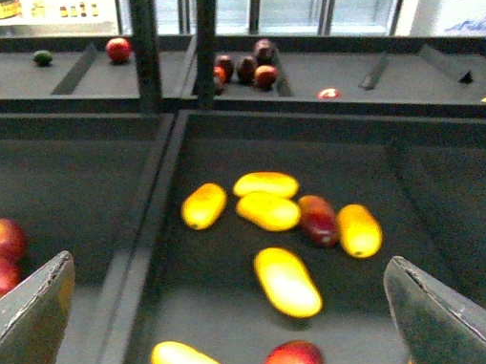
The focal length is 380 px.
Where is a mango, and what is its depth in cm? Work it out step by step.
Pixel: (272, 212)
Opposite edges: (238, 202), (298, 221)
Size in the image = sqrt((298 - 238)^2 + (221 - 202)^2) = 63 px
Real size ≈ 11.5 cm
Distance from the camera = focal length * real size / size in the image = 380 * 11.5 / 63 = 69.4 cm
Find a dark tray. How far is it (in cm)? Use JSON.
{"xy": [185, 302], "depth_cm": 57.4}
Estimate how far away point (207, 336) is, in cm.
52.5
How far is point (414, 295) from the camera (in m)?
0.09
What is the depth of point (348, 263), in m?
0.63
